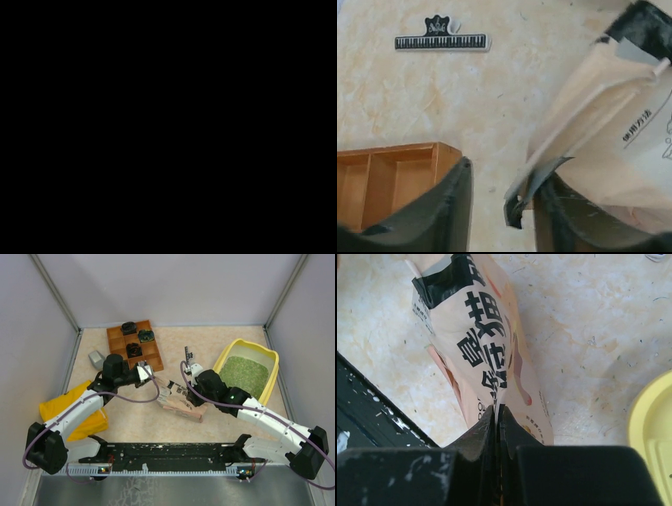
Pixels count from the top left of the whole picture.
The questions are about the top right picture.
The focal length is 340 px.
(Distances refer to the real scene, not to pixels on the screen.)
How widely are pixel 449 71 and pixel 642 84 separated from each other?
0.325 meters

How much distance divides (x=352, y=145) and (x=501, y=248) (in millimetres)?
251

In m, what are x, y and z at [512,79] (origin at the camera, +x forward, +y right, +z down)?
(0.382, 0.009, -0.052)

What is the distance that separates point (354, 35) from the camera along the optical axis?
51.9 cm

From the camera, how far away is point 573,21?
0.374 meters

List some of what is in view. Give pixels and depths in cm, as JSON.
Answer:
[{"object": "brown wooden tray", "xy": [367, 175], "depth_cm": 36.0}, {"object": "clip", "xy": [443, 41], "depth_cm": 42.6}]

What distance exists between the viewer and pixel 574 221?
0.271 ft

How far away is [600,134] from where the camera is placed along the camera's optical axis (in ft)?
0.470

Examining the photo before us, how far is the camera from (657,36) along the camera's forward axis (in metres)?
0.132

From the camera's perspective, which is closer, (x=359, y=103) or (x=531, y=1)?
(x=531, y=1)

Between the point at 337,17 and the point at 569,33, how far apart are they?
1.315 feet

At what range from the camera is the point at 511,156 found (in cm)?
35.4

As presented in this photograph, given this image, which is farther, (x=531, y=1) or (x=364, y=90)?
(x=364, y=90)

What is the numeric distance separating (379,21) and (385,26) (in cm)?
1.9

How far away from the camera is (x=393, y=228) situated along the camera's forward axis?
7.5cm

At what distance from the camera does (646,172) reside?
0.160 metres

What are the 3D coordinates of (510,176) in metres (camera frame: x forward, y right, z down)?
(0.348, 0.006, 0.052)

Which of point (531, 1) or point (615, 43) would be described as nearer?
point (615, 43)
